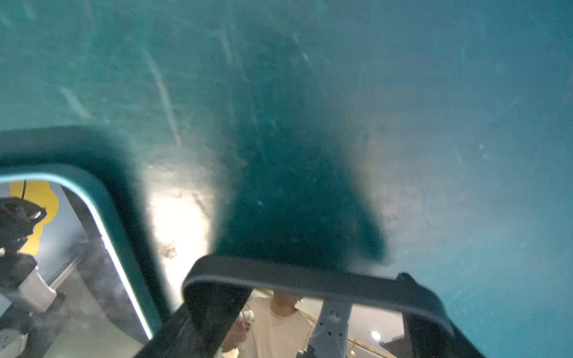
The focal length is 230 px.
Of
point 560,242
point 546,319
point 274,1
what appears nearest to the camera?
point 274,1

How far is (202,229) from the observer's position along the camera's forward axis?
0.292 ft

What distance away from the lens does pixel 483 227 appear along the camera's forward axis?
0.314 ft

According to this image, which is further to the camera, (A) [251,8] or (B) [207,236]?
(B) [207,236]

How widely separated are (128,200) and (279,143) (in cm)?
5.4

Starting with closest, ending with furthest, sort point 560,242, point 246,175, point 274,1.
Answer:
point 274,1 < point 246,175 < point 560,242

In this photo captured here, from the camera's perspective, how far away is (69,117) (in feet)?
0.230

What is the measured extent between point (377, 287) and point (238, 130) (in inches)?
2.23

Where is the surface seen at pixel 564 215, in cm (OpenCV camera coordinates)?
(11.9, 1.5, 9.5)

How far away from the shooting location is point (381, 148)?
0.078 metres

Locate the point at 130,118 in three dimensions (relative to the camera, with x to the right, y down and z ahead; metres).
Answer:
(-0.046, -0.017, 0.071)

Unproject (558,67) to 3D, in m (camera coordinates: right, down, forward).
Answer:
(0.090, -0.034, 0.069)

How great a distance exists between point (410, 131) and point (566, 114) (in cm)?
5.8

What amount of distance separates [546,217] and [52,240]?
187 millimetres

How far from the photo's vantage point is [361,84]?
0.226 feet

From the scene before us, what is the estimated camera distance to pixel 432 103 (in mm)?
72

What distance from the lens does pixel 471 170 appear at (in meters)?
0.084

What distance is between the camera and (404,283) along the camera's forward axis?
0.201 feet

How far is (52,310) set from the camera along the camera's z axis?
9.8cm

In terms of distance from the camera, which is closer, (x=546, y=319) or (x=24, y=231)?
(x=24, y=231)

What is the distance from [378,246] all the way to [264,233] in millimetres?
47

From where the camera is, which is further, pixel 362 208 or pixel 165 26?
pixel 362 208
